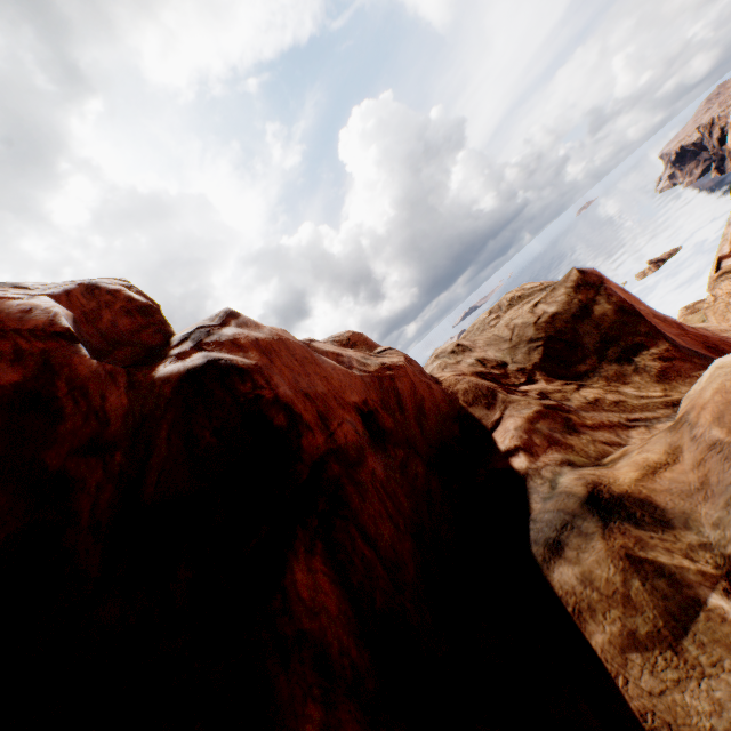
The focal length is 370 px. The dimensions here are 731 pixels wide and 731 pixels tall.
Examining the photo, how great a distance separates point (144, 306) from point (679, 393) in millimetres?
12062

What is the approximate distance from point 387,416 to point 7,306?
6358 mm

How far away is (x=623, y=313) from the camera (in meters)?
10.7

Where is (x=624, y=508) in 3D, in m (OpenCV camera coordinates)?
(3.45, 1.91, 4.87)

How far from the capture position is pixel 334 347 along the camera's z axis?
11.4 m

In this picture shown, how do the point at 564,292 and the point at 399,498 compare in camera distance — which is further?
the point at 564,292

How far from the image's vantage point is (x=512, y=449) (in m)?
7.21

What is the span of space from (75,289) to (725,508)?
985cm

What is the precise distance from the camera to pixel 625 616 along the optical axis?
3.90m

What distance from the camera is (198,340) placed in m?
6.27

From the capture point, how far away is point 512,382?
37.4ft

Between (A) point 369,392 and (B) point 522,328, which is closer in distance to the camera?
(A) point 369,392

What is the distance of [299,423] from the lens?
557 centimetres

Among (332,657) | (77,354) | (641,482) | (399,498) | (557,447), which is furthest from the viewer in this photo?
(557,447)

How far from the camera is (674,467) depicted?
5086 millimetres

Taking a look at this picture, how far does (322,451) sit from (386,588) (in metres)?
2.13

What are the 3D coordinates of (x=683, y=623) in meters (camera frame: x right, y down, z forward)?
(3.19, 2.58, 3.67)

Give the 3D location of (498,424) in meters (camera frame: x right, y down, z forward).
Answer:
(3.03, 1.34, 8.33)

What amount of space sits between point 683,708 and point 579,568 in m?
1.42

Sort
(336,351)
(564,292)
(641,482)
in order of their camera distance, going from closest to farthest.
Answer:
(641,482), (336,351), (564,292)

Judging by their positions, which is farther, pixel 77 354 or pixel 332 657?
pixel 77 354

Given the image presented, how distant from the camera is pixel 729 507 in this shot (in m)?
4.14

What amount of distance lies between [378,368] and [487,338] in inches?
271
